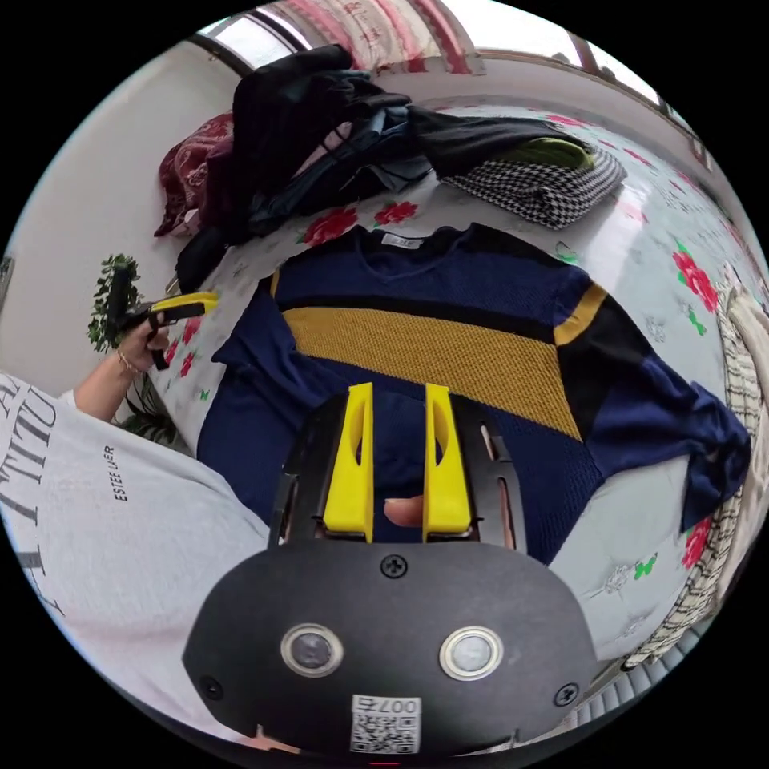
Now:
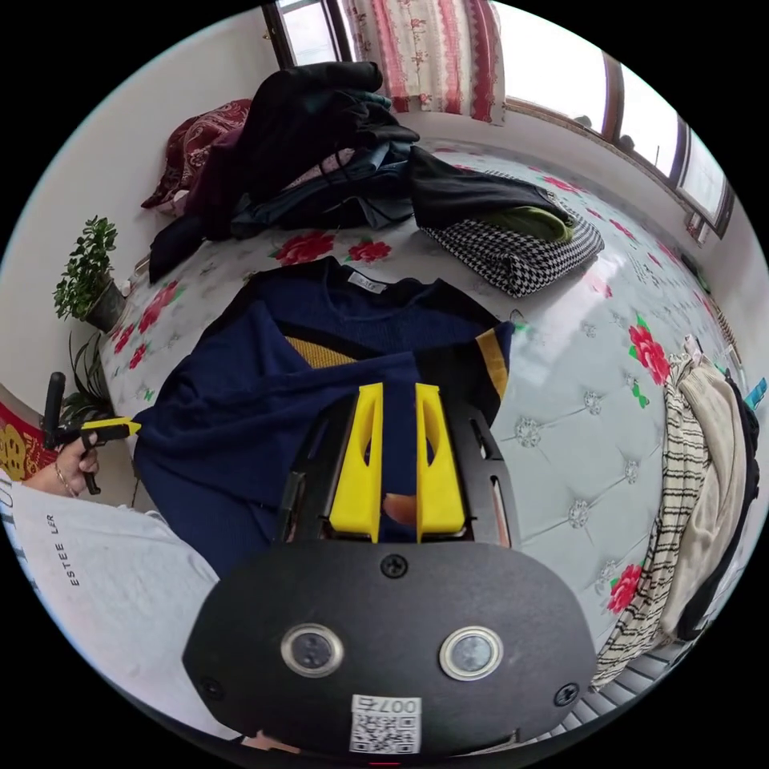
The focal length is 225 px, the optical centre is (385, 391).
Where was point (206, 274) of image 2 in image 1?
[238, 275]
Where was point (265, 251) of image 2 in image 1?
[291, 239]
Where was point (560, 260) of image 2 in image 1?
[590, 187]
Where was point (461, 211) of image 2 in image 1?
[478, 154]
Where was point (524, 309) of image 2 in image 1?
[568, 240]
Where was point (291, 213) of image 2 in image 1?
[307, 197]
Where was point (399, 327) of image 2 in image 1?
[445, 275]
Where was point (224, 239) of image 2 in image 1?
[247, 240]
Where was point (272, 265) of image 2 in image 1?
[301, 249]
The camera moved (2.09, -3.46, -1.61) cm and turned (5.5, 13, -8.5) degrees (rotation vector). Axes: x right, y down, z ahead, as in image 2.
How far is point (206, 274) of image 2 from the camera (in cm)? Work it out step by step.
In image 1: (238, 275)
Lens distortion: too large to triangulate
Depth: about 61.5 cm
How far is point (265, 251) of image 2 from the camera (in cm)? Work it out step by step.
In image 1: (291, 239)
Lens distortion: too large to triangulate
Depth: about 59.9 cm
